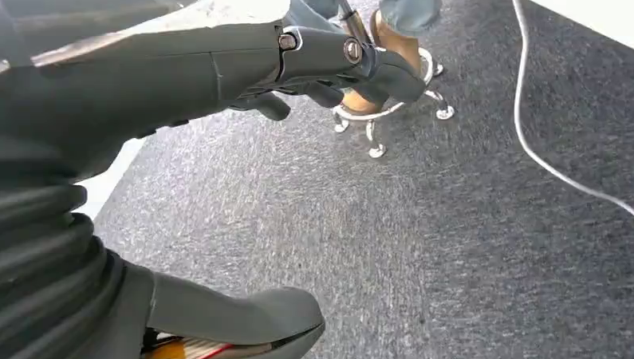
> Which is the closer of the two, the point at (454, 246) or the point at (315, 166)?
point at (454, 246)
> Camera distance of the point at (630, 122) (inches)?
25.4
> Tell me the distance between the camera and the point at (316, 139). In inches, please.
42.2
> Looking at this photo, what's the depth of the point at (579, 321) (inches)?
19.3
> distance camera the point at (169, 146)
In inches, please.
60.0
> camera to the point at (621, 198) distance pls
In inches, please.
22.4
